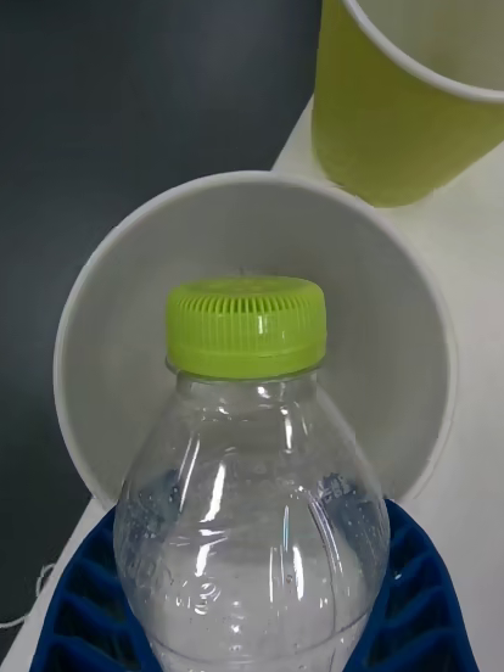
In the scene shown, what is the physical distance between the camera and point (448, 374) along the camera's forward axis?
0.248 metres

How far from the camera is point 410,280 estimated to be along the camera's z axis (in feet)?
0.865

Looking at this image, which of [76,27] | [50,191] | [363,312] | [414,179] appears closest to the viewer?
[363,312]

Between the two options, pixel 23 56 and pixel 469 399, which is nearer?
pixel 469 399

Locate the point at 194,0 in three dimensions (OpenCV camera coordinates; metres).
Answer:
(-0.115, -0.666, 0.956)

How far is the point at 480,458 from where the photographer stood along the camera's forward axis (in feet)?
1.547

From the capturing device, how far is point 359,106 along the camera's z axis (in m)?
0.332

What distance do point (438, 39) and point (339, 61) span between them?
20.9cm

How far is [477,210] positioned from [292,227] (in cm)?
29.2

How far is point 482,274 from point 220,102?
0.614 meters

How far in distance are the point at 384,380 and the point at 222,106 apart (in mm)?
740

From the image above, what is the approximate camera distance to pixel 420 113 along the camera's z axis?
0.296m

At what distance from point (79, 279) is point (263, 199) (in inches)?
4.43

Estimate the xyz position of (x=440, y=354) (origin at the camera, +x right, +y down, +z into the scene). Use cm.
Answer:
(10.1, 1.0, 25.4)

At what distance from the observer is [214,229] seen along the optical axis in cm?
31.0

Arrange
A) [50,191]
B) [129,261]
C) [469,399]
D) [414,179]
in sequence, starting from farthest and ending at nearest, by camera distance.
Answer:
[50,191]
[469,399]
[414,179]
[129,261]

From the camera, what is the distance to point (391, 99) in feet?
0.976

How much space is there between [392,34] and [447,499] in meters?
0.456

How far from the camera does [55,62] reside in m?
0.995

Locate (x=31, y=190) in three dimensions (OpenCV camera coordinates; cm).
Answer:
(-43.1, -28.3, 93.7)

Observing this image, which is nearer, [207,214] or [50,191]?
[207,214]

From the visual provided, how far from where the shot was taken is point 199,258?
13.42 inches
